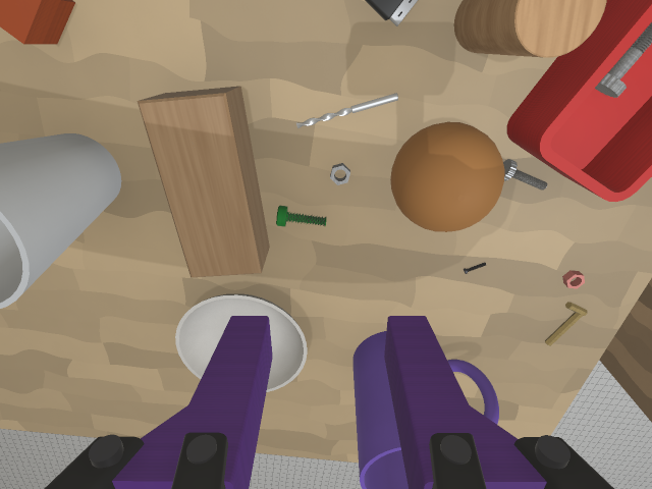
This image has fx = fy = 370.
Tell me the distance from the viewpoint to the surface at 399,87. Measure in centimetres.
Around 23.9 centimetres.
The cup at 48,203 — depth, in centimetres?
Around 19.2 centimetres.
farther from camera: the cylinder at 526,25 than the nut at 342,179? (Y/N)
N.
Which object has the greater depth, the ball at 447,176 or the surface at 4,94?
The surface at 4,94.
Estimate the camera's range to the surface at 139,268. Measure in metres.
Around 0.308 metres.
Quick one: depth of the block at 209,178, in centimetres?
Around 22.8 centimetres.
